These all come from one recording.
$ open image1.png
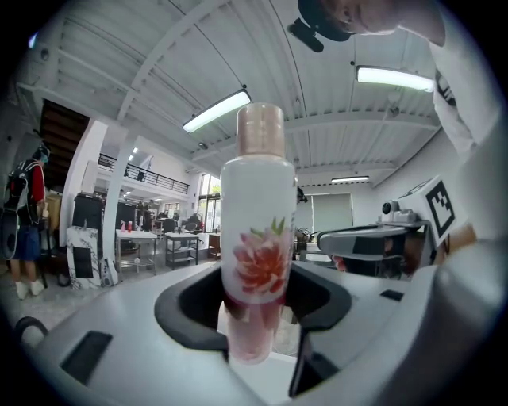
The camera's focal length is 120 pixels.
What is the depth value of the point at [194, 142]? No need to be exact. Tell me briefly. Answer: About 2.5 meters from the camera.
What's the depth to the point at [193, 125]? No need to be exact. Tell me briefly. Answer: It's roughly 1.6 meters from the lens.
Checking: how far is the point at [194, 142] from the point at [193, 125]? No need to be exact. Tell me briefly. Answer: About 1.0 meters, straight-line.
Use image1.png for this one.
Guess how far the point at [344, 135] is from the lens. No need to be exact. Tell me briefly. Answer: Maybe 1.9 meters.
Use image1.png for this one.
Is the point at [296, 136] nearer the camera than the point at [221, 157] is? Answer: Yep.
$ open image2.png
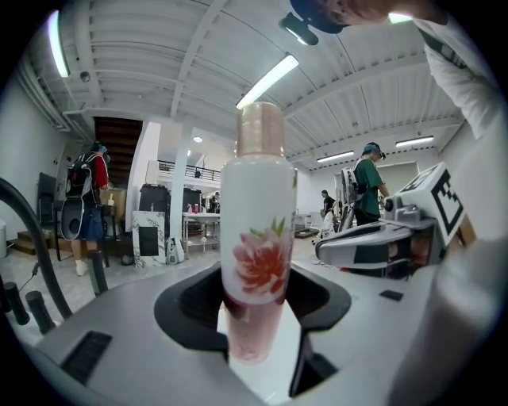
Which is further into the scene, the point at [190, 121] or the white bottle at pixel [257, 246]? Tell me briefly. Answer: The point at [190, 121] is further.
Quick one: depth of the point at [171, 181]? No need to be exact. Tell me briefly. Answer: 6.8 meters.
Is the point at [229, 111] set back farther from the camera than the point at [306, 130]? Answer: Nope.
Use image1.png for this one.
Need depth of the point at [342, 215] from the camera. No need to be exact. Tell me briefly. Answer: Depth: 4.4 meters.
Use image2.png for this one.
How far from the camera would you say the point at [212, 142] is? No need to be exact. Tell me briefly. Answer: It's about 6.5 meters away.
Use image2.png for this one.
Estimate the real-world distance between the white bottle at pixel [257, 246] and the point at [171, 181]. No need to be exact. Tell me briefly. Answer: Close to 8.7 meters.
